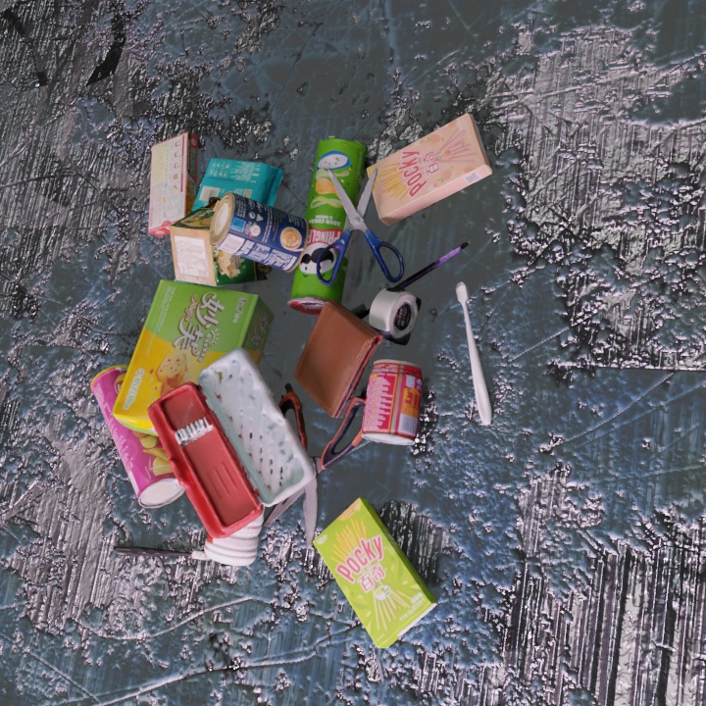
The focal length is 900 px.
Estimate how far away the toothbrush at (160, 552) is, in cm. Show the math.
Edges: (113, 550), (205, 555)
Actual size parallel to the image plane ~ 12.8 cm
Apparent size = sqrt((205 - 113)**2 + (555 - 550)**2) = 92 px
Depth = focal length * actual size / apparent size = 900 * 12.8 / 92 = 125.2 cm
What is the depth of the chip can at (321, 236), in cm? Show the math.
Edges: (346, 139), (311, 314)
Actual size parallel to the image plane ~ 23.8 cm
Apparent size = sqrt((346 - 311)**2 + (314 - 139)**2) = 178 px
Depth = focal length * actual size / apparent size = 900 * 23.8 / 178 = 120.3 cm
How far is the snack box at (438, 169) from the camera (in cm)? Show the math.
Edges: (372, 199), (481, 142)
Actual size parallel to the image plane ~ 16.0 cm
Apparent size = sqrt((481 - 372)**2 + (199 - 142)**2) = 123 px
Depth = focal length * actual size / apparent size = 900 * 16.0 / 123 = 117.1 cm
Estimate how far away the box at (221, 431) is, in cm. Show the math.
Edges: (202, 372), (281, 504)
Actual size parallel to the image plane ~ 19.0 cm
Apparent size = sqrt((281 - 202)**2 + (504 - 372)**2) = 154 px
Depth = focal length * actual size / apparent size = 900 * 19.0 / 154 = 111.0 cm
